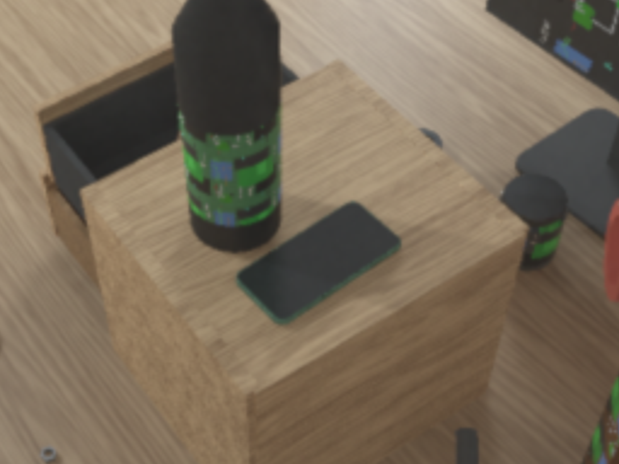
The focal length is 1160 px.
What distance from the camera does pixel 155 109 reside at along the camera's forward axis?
1.33m

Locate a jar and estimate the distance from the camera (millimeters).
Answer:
(540, 213), 1359 millimeters

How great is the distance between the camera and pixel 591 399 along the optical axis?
131.6 cm

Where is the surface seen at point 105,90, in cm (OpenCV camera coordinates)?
(-22.6, -15.6, 126.9)

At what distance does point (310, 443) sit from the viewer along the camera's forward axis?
3.676ft

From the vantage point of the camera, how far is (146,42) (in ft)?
5.54

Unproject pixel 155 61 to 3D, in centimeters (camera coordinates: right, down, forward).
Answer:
(-17.2, -19.0, 129.0)

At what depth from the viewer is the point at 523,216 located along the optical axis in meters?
1.36

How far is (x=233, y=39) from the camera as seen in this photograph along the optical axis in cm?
89.6

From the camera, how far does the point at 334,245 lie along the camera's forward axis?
1.08 metres

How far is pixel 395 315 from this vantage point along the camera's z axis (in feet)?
3.44

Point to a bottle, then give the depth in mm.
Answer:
[228,102], 933 mm
